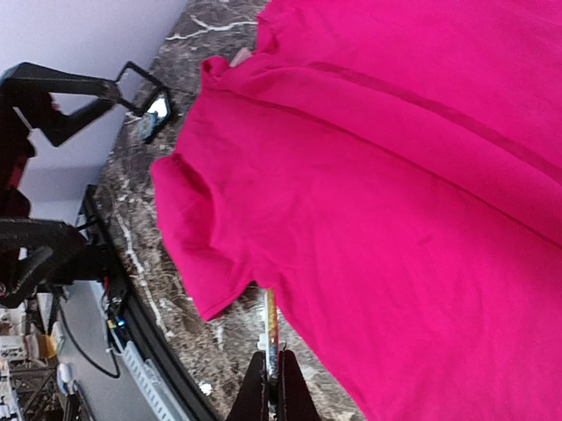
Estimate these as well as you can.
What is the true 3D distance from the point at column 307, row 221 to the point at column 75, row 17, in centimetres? Straight line: 53.4 cm.
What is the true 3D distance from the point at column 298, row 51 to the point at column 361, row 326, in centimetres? Straight line: 26.6 cm.
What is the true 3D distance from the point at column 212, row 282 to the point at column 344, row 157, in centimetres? Straight line: 16.3 cm.
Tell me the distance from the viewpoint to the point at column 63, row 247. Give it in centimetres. It's about 10.2 cm away.
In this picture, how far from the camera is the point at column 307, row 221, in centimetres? 25.1 cm from the camera.
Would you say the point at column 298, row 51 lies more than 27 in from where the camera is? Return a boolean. false
